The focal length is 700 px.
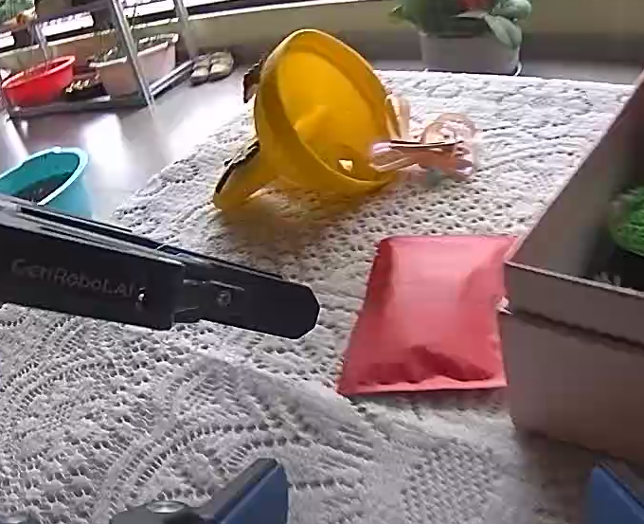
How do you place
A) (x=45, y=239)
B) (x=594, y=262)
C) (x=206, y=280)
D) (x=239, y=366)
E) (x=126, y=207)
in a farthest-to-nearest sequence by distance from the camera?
(x=126, y=207) > (x=239, y=366) > (x=594, y=262) > (x=206, y=280) > (x=45, y=239)

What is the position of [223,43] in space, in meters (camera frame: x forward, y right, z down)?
(2.495, -0.378, -0.798)

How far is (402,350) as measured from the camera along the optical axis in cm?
27.0

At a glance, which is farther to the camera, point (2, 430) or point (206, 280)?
point (2, 430)

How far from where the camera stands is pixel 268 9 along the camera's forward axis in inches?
90.86

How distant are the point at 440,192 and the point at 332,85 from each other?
91 mm

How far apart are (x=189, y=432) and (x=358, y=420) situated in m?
0.069

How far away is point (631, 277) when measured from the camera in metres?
0.233

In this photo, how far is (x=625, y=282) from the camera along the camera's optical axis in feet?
0.766

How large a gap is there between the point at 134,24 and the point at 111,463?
103.42 inches

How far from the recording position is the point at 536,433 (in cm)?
22.4

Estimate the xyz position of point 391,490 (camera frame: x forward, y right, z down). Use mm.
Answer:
(224, 22, 75)

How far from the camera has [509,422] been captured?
0.231 meters

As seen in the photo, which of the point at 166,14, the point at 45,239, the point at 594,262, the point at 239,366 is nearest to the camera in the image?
the point at 45,239

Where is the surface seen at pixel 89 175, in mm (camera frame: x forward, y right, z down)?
(2042, -705, -262)

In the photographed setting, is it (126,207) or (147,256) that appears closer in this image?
(147,256)

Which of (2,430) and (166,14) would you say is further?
(166,14)

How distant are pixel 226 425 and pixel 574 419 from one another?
132 mm

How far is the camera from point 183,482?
9.91 inches

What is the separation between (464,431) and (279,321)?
0.242 ft

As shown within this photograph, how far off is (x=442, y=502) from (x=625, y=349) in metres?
0.078

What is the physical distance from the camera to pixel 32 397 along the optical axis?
1.046 ft

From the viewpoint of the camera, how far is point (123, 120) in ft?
7.740
